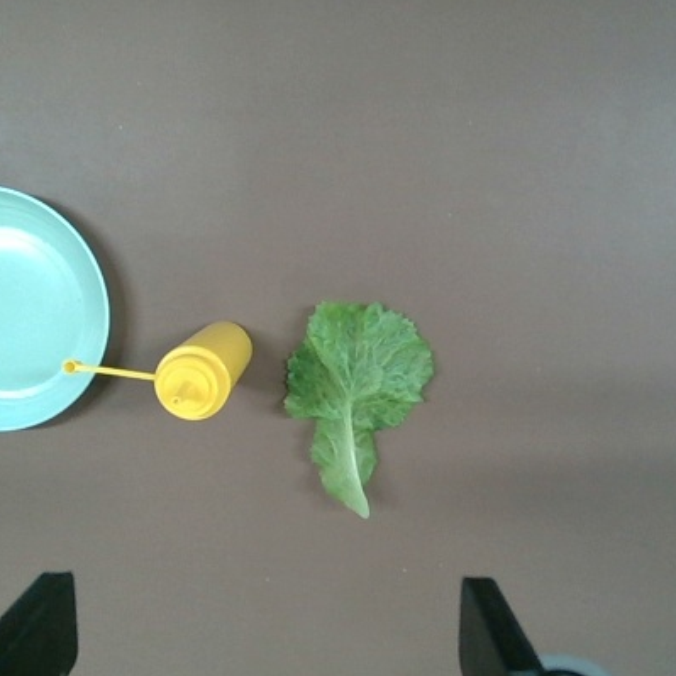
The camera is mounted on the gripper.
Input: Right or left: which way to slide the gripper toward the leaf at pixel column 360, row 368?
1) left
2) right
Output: 2) right
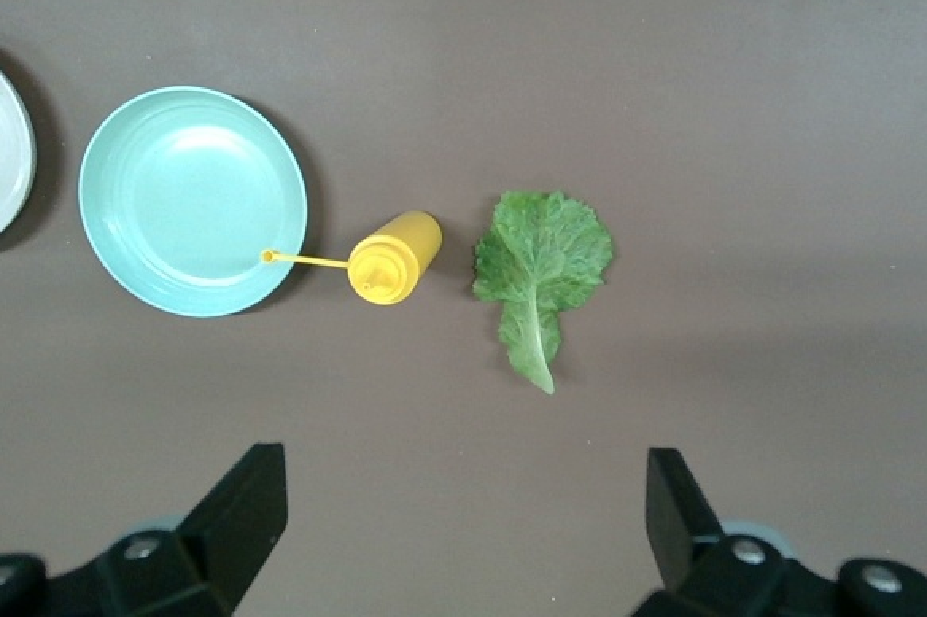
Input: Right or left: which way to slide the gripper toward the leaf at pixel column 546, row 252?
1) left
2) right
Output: 2) right
